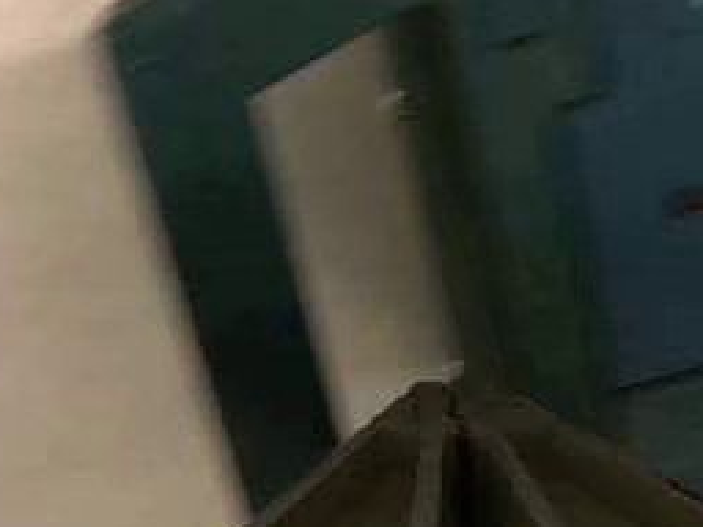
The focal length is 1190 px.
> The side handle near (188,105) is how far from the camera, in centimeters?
About 13.1 centimeters
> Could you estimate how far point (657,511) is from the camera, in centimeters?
About 9.7 centimeters
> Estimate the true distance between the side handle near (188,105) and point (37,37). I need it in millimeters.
About 84 millimeters
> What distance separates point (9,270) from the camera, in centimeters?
About 21.6 centimeters
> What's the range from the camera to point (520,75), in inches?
About 5.3 inches
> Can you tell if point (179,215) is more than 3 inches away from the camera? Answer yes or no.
Yes
